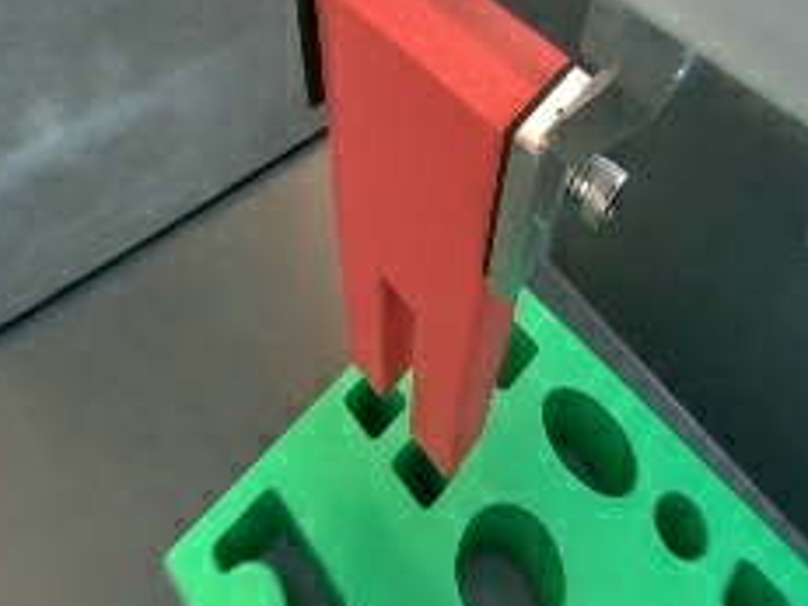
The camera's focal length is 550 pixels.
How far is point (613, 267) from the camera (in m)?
0.381
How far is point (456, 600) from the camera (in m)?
0.255
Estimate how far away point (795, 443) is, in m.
0.313
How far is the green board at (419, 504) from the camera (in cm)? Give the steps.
Actual size ≈ 27.3 cm
Endpoints: (215, 504), (746, 504)
Size in the image = 746 − 215 = 531 px
Depth = focal length × actual size ÷ size in the image = 550 × 27.3 ÷ 531 = 28.3 cm
